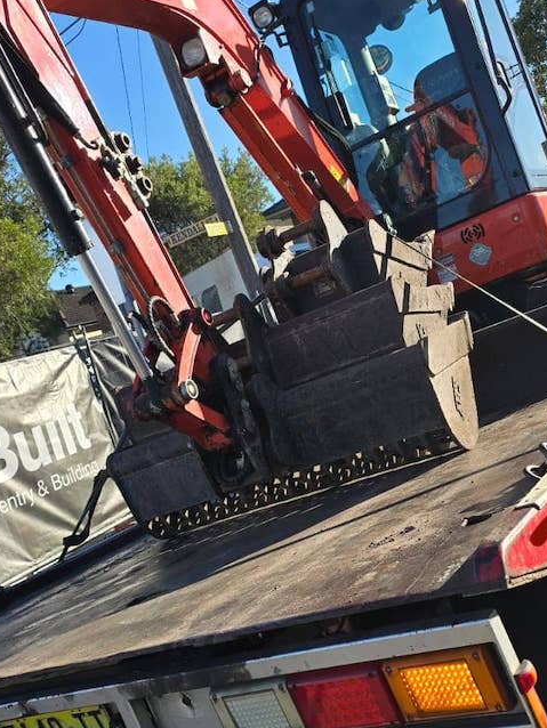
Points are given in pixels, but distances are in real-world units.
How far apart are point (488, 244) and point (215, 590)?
330 cm

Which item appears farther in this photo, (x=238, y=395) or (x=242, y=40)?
(x=242, y=40)

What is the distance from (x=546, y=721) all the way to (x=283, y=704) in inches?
26.9

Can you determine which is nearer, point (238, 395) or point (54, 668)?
point (54, 668)

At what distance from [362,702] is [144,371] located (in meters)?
2.27

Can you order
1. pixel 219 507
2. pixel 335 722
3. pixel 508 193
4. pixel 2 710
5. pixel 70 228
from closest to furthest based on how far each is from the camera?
pixel 335 722 → pixel 2 710 → pixel 70 228 → pixel 219 507 → pixel 508 193

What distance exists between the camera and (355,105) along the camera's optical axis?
664cm

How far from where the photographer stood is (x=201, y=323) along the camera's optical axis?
4.47 m

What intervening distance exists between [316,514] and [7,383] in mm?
6181

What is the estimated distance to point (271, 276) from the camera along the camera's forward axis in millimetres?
4641

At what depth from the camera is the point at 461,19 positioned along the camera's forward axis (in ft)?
19.4

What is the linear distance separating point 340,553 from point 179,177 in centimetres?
4437

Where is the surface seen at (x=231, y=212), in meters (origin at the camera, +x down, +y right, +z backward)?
(-2.34, -0.66, -15.61)

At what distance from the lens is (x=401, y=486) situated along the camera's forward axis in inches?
152

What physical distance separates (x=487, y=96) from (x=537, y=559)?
13.6 ft

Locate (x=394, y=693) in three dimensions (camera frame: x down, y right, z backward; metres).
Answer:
(0.80, 0.30, -2.37)

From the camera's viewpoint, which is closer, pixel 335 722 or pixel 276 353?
pixel 335 722

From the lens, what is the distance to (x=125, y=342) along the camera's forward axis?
14.9 feet

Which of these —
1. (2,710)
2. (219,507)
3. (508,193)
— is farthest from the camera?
(508,193)

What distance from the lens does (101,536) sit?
6.19 metres

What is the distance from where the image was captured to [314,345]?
4.42 metres

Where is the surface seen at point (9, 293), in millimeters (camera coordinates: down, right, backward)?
(-1754, -6663, -25277)

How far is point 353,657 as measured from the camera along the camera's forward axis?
2.37 metres
